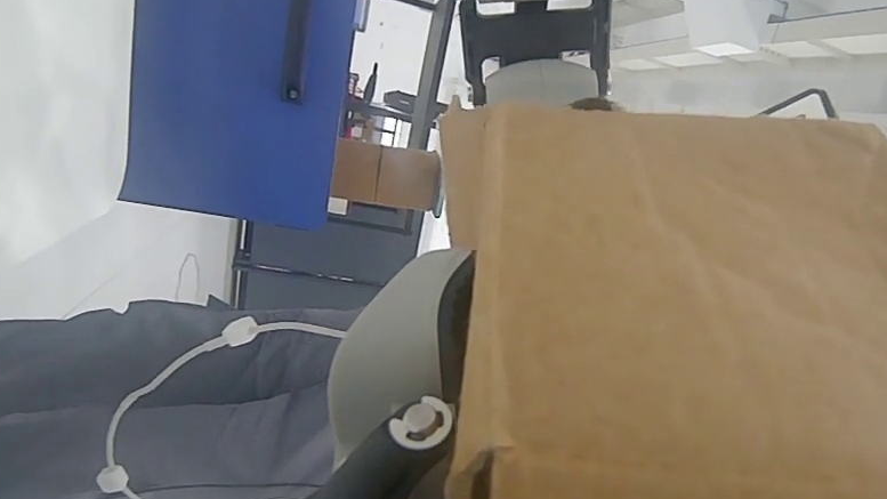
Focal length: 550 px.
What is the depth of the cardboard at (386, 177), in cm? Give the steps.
Physical size ≈ 8.2 cm
Endpoints: (382, 205), (391, 146)
Apparent size = sqrt((391 - 382)^2 + (205 - 146)^2) = 60 px
Depth = focal length * physical size / apparent size = 550 * 8.2 / 60 = 75.2 cm
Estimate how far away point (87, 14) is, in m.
0.371
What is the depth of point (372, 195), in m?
0.769
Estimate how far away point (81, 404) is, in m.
0.873
